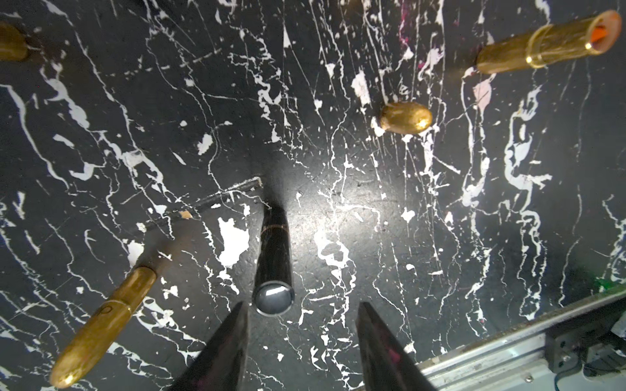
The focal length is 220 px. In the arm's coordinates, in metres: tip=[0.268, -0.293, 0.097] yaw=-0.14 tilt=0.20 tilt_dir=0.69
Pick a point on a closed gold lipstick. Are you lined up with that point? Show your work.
Closed gold lipstick: at (101, 325)
Where the gripper would land: (291, 222)
Error right in the image ~ -0.117 m
Error up in the image ~ -0.034 m
Image right, in the arm's axes = (cos(yaw), sin(yaw)) = (cos(-0.14), sin(-0.14)) = (0.990, -0.140)
Image up, in the arm's axes = (-sin(yaw), cos(yaw)) = (0.140, 0.990)
Move = error right * image right + error up * image up = -0.117 * (0.990, -0.140) + (-0.034) * (0.140, 0.990) = (-0.121, -0.017) m
New position = tip + move = (0.268, -0.293) + (-0.121, -0.017) = (0.147, -0.310) m
Length of the move = sqrt((-0.121)**2 + (-0.017)**2) = 0.122 m
Lined up (within 0.02 m)? 0.122 >= 0.02, so no
